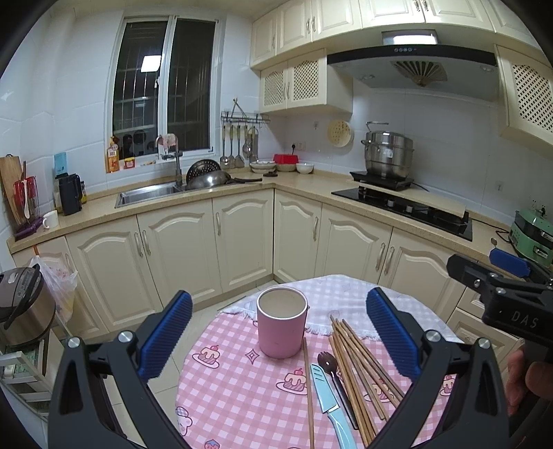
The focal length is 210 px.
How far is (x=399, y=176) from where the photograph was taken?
0.969 m

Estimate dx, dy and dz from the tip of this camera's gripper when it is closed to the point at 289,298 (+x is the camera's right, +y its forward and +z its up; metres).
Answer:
(0.018, 0.225, -0.082)

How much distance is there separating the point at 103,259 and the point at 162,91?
4.227 feet

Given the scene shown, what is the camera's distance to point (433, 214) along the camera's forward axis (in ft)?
2.805

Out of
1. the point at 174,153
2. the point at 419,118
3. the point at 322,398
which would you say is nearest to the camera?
the point at 322,398

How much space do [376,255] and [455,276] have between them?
0.854 metres

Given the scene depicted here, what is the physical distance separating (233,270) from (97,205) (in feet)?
3.291

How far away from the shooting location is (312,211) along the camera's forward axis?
3.835 ft

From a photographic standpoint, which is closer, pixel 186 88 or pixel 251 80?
pixel 186 88

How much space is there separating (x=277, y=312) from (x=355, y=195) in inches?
35.83

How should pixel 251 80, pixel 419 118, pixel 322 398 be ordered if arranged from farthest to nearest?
pixel 251 80, pixel 419 118, pixel 322 398

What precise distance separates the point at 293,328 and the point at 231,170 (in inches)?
62.47

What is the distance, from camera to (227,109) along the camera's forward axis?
1.523 m

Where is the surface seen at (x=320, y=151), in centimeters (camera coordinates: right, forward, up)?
(35.5, 170.7, 68.2)

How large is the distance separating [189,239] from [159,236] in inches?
7.09

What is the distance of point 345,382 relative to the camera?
0.900 ft

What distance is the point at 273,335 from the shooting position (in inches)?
12.10

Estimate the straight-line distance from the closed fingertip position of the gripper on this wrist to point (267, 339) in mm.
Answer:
237

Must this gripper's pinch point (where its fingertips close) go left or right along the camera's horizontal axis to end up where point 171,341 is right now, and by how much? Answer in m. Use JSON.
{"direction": "left", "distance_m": 0.052}

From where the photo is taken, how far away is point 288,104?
142.8 centimetres

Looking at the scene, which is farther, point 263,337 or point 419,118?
point 419,118

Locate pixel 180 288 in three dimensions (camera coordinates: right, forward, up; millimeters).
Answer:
(-602, 1172, -353)

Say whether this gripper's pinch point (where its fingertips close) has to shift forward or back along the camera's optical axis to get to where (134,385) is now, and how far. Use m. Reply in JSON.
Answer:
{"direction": "back", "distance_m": 0.088}

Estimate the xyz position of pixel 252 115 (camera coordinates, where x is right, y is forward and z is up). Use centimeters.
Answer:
(-23.5, 167.9, 102.5)

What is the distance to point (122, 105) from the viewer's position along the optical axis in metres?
1.055

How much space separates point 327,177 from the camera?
1677mm

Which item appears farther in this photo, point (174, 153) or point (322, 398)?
point (174, 153)
